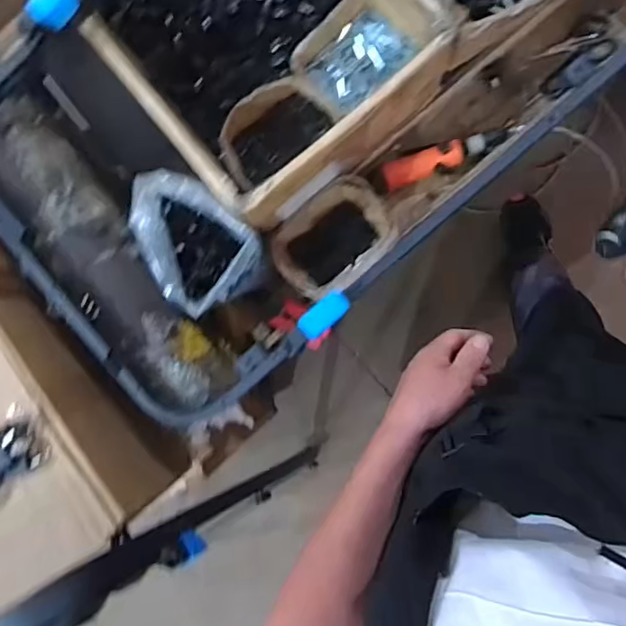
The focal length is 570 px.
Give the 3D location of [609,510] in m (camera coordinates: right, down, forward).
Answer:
(0.181, 0.120, 0.347)

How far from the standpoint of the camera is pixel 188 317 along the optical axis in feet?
2.425

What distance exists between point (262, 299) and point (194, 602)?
3.989ft

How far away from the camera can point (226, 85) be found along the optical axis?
2.717 ft

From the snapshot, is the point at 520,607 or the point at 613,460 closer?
the point at 520,607

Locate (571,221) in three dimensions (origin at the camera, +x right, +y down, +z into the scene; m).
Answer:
(0.640, -0.227, 1.405)

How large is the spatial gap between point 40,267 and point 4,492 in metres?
0.272

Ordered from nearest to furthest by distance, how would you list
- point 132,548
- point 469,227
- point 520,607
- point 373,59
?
1. point 520,607
2. point 132,548
3. point 373,59
4. point 469,227

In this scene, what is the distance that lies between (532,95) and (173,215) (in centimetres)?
55.9

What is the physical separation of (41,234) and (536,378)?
2.049 feet

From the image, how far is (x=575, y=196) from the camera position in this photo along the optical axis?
1.386m

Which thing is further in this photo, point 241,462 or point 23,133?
point 241,462

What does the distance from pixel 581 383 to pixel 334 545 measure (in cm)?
30.6

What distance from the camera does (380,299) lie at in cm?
149.4

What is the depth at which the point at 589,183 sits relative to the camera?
135.9 centimetres

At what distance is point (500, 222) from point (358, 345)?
1.549 ft

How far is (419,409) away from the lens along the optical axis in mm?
576

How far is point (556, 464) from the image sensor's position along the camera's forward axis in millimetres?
416

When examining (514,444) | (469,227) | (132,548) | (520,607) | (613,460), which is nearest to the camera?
(520,607)

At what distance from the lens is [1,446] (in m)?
0.642

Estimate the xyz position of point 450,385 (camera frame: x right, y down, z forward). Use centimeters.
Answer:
(14.2, 7.5, 58.6)

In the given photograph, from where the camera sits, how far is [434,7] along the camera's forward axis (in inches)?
26.07
